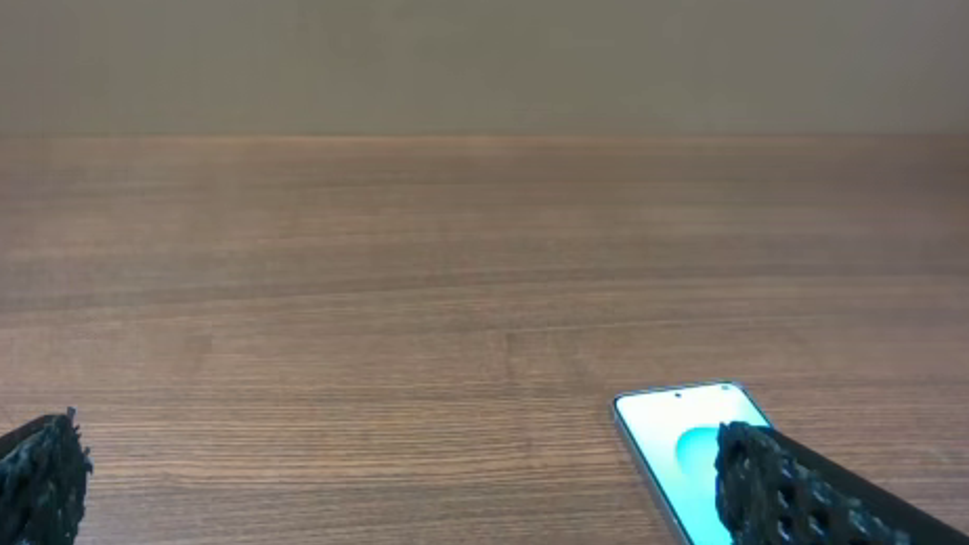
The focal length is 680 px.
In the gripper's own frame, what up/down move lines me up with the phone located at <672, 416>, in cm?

down: 15.5 centimetres

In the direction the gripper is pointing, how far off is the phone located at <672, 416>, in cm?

17.7 centimetres

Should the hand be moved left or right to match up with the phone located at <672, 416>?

right

